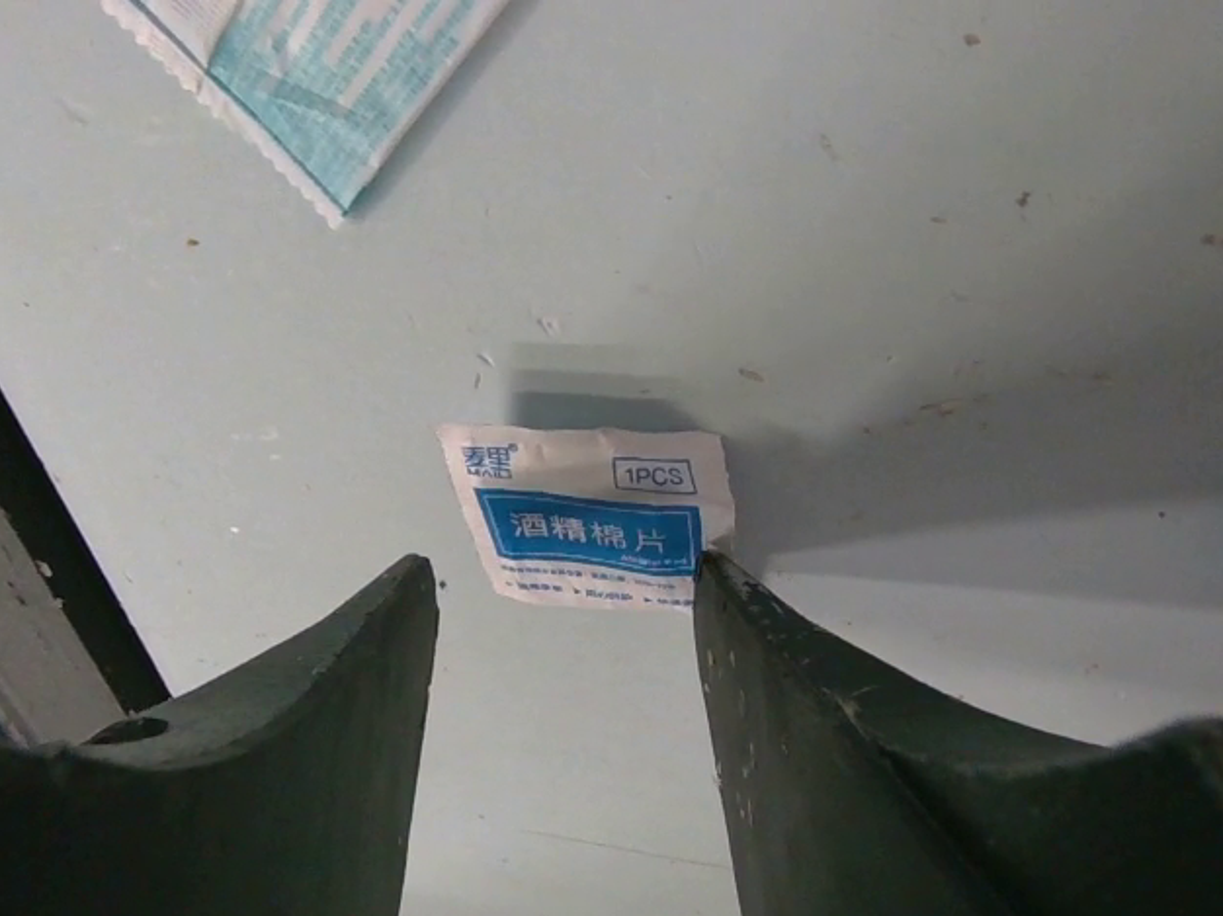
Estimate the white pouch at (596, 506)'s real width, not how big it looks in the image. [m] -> 0.049 m
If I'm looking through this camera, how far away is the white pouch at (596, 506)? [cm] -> 14.9 cm
